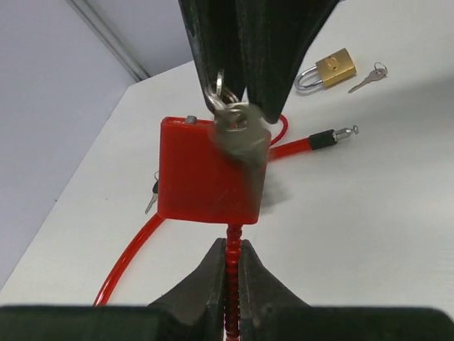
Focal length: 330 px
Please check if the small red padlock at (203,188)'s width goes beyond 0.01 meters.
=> Yes.
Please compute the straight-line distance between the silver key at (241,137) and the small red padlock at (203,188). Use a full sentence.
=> The actual distance between the silver key at (241,137) and the small red padlock at (203,188) is close to 0.019 meters.
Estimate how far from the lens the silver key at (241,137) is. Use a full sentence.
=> From where the picture was taken, the silver key at (241,137) is about 0.095 meters away.
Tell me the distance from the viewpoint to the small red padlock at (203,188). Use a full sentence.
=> The range from the camera to the small red padlock at (203,188) is 0.099 meters.
